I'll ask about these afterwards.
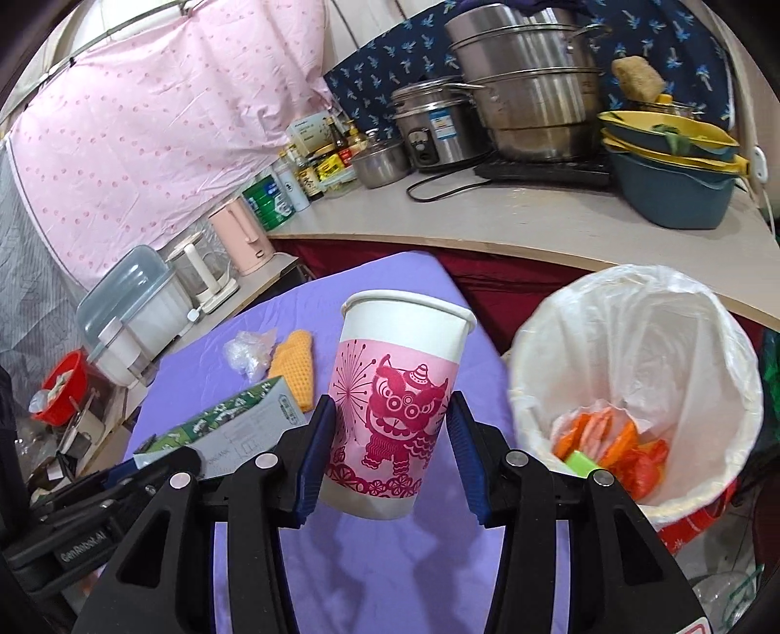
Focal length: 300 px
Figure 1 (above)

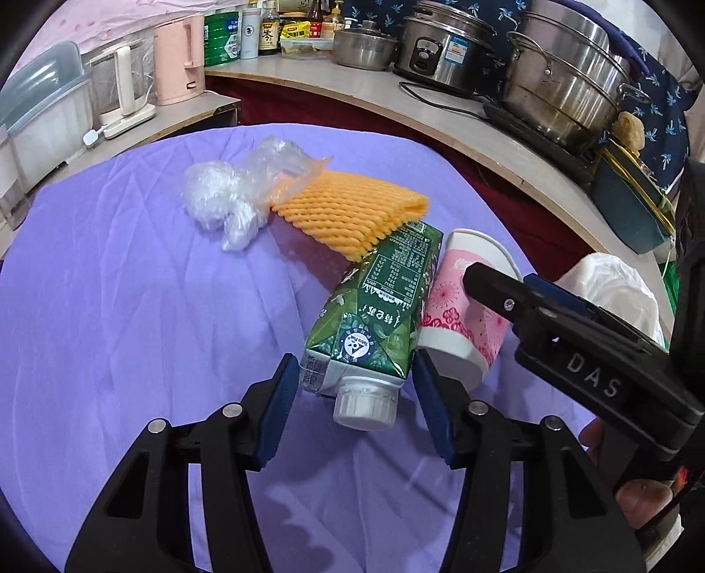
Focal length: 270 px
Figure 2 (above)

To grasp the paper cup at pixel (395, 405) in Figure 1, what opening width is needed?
4.5 cm
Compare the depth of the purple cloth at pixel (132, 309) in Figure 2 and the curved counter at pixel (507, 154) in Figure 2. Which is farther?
the curved counter
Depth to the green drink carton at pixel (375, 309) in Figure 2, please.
11.7 cm
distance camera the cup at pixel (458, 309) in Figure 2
13.7 cm
